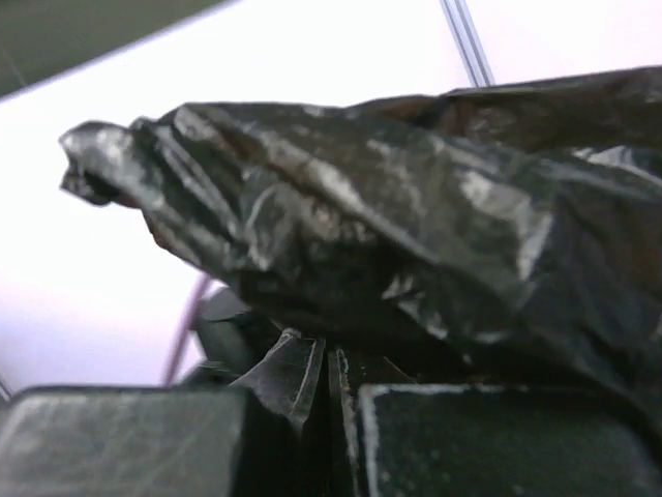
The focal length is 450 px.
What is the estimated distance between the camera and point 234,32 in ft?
2.56

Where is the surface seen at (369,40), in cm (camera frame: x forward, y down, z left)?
(83.7, -38.7, -7.2)

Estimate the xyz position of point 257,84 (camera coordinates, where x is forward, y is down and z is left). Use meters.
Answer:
(0.799, -0.292, 0.132)

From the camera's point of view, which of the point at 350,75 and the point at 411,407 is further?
the point at 350,75

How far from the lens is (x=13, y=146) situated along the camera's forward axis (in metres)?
0.72

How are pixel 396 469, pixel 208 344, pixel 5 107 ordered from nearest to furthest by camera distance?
1. pixel 396 469
2. pixel 208 344
3. pixel 5 107

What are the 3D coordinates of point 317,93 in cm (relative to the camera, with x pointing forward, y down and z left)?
(82.6, -28.5, 2.6)

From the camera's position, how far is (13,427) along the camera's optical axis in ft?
0.10

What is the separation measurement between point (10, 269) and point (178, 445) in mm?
876

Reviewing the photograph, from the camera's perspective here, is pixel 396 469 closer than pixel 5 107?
Yes

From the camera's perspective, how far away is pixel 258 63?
0.80m

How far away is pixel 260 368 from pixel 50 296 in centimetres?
81.3

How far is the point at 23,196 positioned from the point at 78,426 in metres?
0.86

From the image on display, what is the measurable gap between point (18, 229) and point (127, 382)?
1.051ft

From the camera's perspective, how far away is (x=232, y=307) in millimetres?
303

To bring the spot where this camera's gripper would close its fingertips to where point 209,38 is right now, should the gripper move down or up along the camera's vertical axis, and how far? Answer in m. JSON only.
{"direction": "up", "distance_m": 0.382}

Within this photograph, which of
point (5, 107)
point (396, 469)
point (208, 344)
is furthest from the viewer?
point (5, 107)

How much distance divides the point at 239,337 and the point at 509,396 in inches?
10.90

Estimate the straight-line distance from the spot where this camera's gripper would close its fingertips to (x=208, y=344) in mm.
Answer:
203

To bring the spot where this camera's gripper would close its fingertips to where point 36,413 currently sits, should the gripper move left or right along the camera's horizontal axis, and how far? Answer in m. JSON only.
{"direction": "left", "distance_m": 0.020}

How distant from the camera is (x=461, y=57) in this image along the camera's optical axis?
884 millimetres

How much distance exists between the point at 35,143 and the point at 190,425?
860mm

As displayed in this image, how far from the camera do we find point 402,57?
0.86 meters

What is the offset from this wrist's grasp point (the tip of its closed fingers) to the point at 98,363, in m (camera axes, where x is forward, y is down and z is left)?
(0.637, 0.185, 0.412)

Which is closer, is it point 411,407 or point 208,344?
point 411,407

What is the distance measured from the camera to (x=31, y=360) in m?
0.76

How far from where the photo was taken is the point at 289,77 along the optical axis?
811mm
